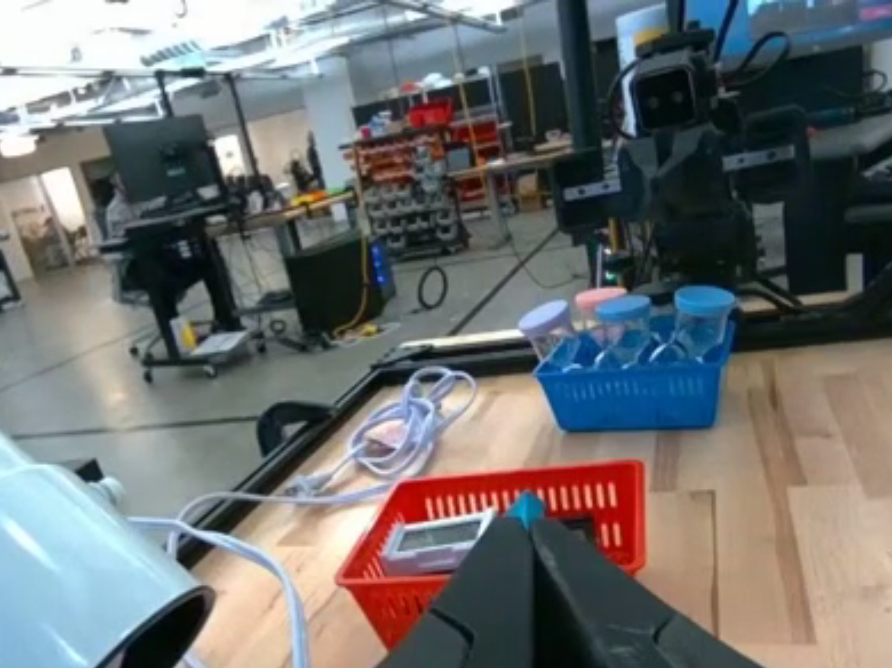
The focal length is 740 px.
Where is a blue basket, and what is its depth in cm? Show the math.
Location: (646, 396)
Opposite edges: (553, 411), (721, 375)
Apparent span = √((721 - 553)² + (411 - 375)²) = 172 px
Actual span ≈ 13.6 cm
Depth = focal length · actual span / apparent span = 740 · 13.6 / 172 = 58.5 cm
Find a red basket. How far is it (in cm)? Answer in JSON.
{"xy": [593, 490], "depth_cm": 43.3}
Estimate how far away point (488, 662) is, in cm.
6.5
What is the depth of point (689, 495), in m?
0.495
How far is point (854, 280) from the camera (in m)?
1.005
